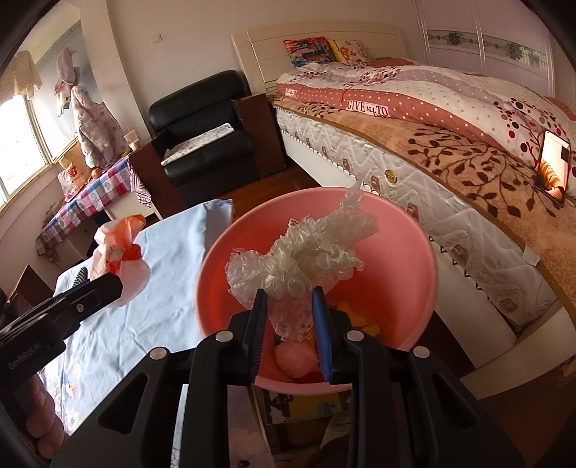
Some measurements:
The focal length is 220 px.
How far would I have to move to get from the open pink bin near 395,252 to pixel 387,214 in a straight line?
approx. 1.7 in

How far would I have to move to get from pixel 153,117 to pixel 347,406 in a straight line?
approx. 78.9 in

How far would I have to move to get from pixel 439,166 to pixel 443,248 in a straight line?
approx. 7.2 in

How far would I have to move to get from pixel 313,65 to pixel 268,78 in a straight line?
approx. 17.4 in

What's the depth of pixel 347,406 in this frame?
approx. 10.5 in

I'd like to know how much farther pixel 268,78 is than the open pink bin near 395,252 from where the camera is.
approx. 49.1 in

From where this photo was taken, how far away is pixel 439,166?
approx. 12.9 in

